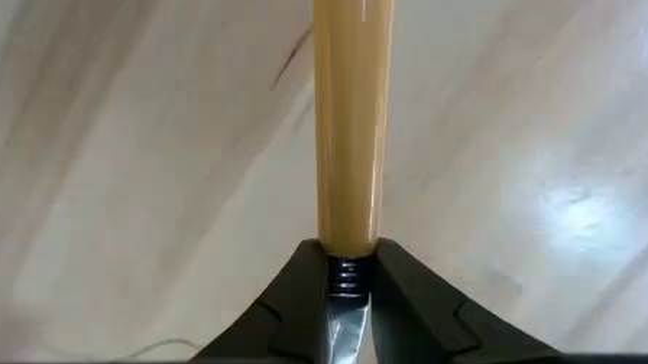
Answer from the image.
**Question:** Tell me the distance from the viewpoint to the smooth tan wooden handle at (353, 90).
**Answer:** Approx. 7.9 cm.

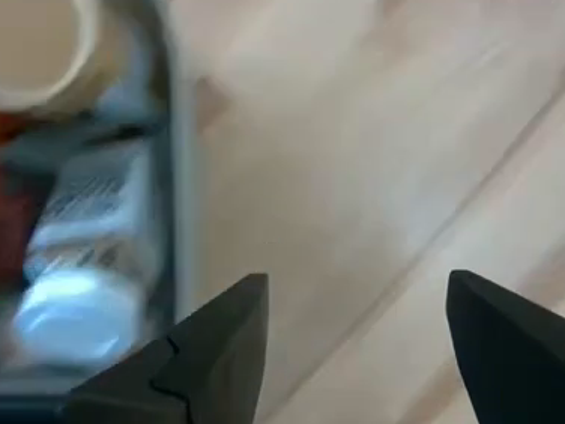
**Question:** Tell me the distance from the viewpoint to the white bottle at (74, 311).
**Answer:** Approx. 19.0 cm.

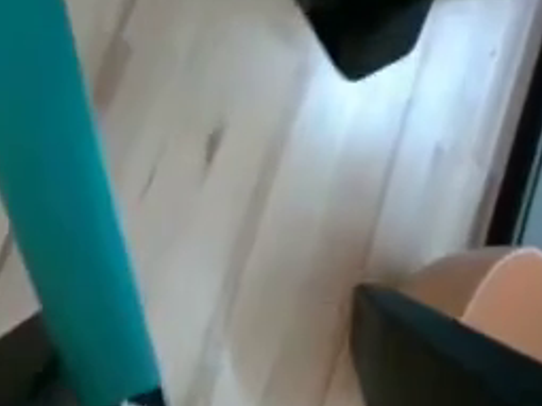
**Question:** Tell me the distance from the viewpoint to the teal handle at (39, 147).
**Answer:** Approx. 7.2 cm.

